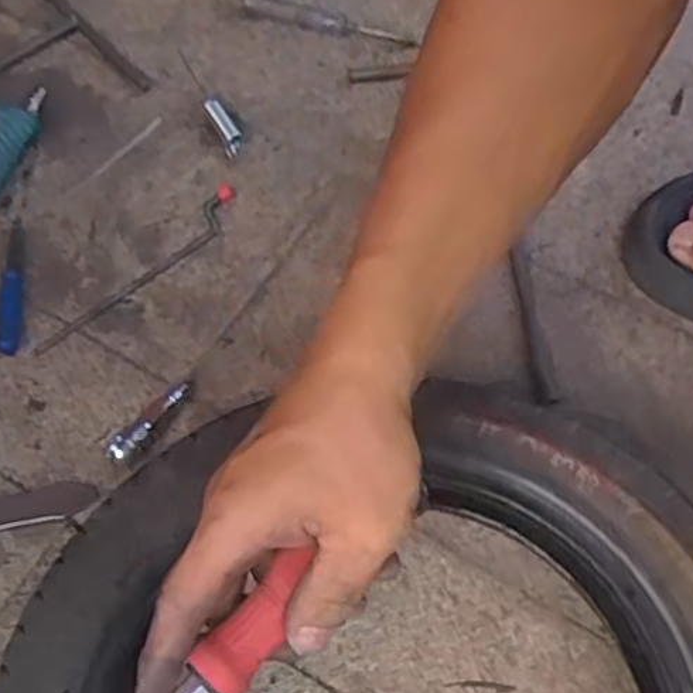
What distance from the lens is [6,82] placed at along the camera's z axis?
0.65 m

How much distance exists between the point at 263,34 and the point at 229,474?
458mm

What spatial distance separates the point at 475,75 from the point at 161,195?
336 mm

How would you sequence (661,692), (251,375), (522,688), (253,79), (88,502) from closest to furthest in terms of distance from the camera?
(661,692) < (522,688) < (88,502) < (251,375) < (253,79)

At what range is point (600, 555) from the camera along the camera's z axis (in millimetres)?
395

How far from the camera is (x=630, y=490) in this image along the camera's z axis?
15.94 inches

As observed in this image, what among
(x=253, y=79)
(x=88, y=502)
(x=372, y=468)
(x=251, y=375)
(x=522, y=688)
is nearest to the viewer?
(x=372, y=468)

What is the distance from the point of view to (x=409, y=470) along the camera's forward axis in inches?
12.06

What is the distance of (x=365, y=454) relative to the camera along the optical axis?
29.9 cm

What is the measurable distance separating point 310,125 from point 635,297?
25.4 centimetres

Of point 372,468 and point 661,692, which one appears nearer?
point 372,468

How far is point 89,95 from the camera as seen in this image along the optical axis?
0.64m

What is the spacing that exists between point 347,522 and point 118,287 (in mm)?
322

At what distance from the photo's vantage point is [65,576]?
1.326ft

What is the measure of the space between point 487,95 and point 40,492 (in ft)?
1.07

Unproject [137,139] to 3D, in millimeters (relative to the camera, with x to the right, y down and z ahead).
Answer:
(-146, -143, 624)

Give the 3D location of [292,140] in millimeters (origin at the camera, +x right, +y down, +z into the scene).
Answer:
(-39, -142, 628)

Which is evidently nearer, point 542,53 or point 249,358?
point 542,53

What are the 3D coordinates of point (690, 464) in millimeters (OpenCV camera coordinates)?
(202, 70, 510)

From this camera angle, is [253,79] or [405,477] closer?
[405,477]

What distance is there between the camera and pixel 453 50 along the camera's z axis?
1.034ft

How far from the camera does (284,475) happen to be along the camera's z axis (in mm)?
301

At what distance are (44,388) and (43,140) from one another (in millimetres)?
189
